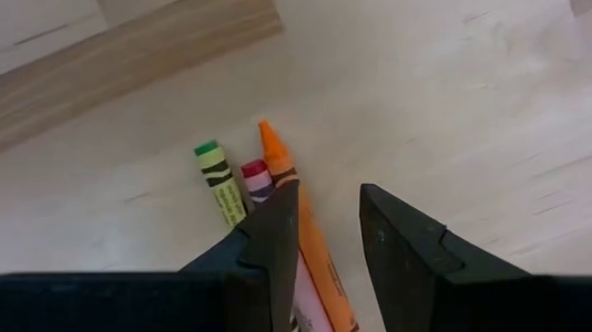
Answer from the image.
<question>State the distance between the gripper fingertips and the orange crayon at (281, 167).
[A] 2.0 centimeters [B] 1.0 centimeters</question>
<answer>[A]</answer>
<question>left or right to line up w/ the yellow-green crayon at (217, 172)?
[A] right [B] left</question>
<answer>[B]</answer>
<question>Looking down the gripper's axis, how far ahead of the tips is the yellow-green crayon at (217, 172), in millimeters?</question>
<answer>9 millimeters</answer>
